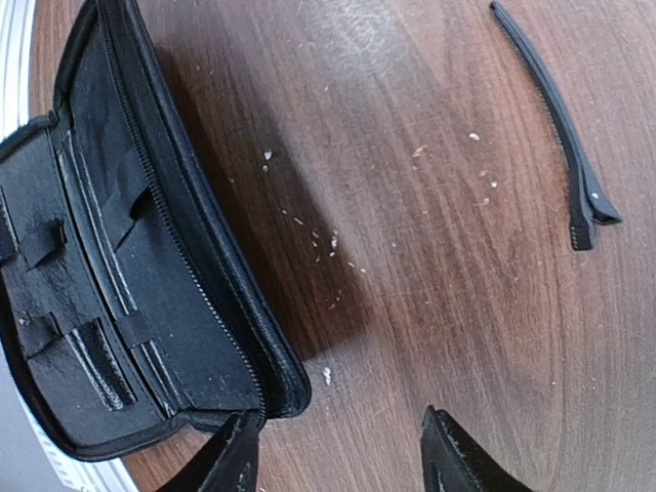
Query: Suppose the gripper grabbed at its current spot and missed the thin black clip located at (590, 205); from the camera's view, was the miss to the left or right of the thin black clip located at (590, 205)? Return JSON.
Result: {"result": "left"}
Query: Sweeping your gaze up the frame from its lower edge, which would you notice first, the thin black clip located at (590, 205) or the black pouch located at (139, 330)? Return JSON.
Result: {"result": "the black pouch"}
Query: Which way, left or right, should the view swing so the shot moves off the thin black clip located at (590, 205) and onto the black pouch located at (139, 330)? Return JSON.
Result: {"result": "left"}
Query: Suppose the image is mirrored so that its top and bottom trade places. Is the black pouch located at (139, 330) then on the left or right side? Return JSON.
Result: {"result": "left"}
